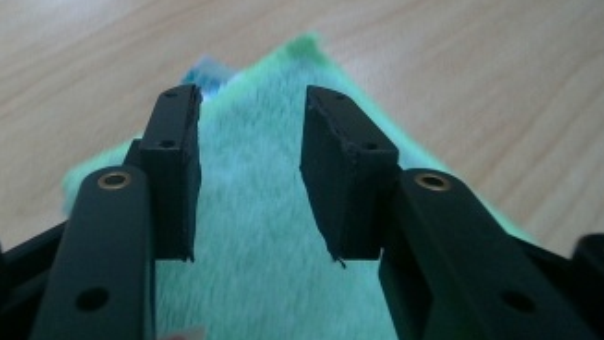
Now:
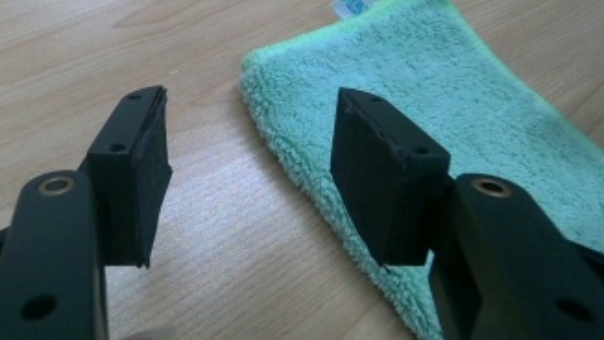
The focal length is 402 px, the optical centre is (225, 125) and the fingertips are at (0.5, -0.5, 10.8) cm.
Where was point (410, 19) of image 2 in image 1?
[282, 89]
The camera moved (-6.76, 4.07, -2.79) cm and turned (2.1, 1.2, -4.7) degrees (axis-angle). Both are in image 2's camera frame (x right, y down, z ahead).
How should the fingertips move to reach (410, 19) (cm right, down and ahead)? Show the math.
Same point in image 1: (282, 89)
Lens distortion: small
Without the rotation = (282, 89) rotated by (-2.1, -1.2, 4.7) degrees = (275, 108)
Disparity in x = 275 - 410 = -135 px
Pixels from centre = 275 - 225 = 50 px
Depth = (focal length * move right - pixels from centre * move ahead) / disparity = (402 * (-6.76) - 50 * (-2.79)) / (-135) = (-2717.52 - (-139.5)) / (-135) = -2578.02 / (-135) = 19.1 cm
Right of the camera = (x - centre x) * depth / focal length = (410 - 225) * 19.1 / 402 = 8.8 cm
Down from the camera = (y - centre y) * depth / focal length = (19 - 125) * 19.1 / 402 = -5.0 cm
Offset = (right, down, depth) - fingertips = (8.8, -5.0, 19.1) - (0.5, -0.5, 10.8) = (8.3, -4.5, 8.3) cm
Would the fingertips close on that exact spot? no
